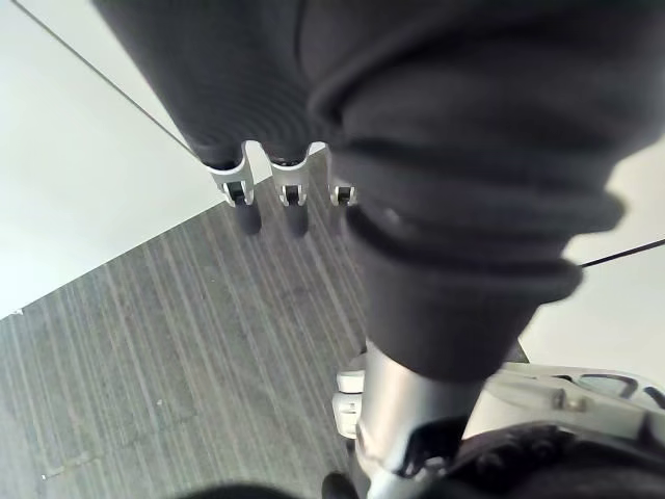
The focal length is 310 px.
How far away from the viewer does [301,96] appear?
7.4 cm

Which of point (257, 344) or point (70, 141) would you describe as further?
point (257, 344)

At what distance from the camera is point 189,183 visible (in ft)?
1.975

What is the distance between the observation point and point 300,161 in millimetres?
145

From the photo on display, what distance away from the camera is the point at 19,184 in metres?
0.467

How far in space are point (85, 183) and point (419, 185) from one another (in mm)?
637

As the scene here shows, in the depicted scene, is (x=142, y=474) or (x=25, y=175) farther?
(x=142, y=474)

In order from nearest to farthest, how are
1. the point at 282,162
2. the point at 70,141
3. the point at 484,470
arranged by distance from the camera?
the point at 484,470 → the point at 282,162 → the point at 70,141

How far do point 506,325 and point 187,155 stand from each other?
0.584 metres

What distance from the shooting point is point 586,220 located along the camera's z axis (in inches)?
2.53

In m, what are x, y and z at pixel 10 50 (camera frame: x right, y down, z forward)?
(-0.325, -0.204, 0.297)

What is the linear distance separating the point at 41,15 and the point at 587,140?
0.440 meters

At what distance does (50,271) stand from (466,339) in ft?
2.886

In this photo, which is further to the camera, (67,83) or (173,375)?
(173,375)

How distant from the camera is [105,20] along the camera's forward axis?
60mm

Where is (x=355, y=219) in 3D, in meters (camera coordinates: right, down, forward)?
(0.003, -0.009, 0.074)

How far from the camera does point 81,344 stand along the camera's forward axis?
2.177 ft

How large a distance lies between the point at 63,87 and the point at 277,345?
1.617 ft

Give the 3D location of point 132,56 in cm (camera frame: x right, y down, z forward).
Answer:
(-4.7, -4.5, 7.0)

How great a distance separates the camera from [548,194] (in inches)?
2.37

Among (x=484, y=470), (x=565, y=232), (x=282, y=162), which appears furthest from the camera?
(x=282, y=162)

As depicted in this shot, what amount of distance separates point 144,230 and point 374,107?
747mm

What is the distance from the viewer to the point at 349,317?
24.19 inches
